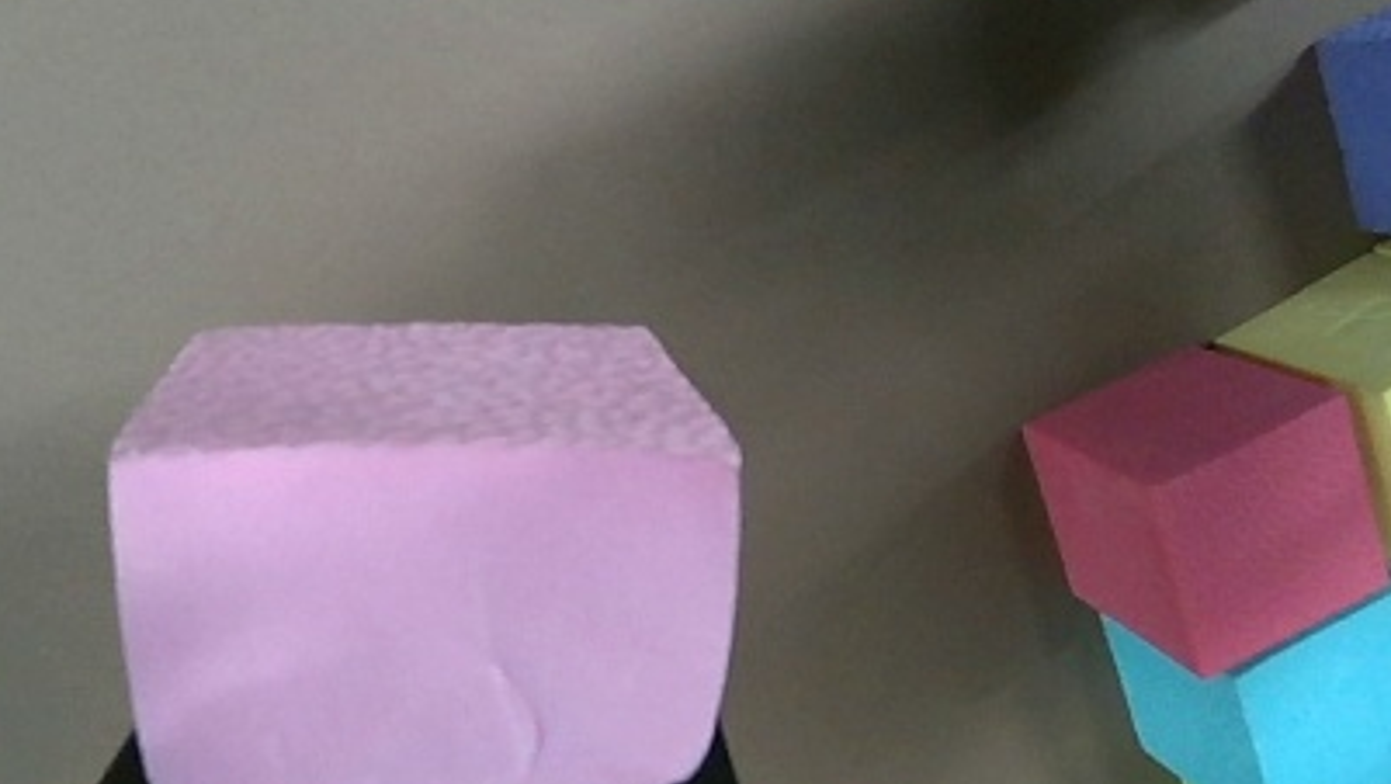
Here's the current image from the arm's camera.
Not the length, the width: how wide is the hot-pink cube at pixel <1205, 487>? Round it. -> 8 cm
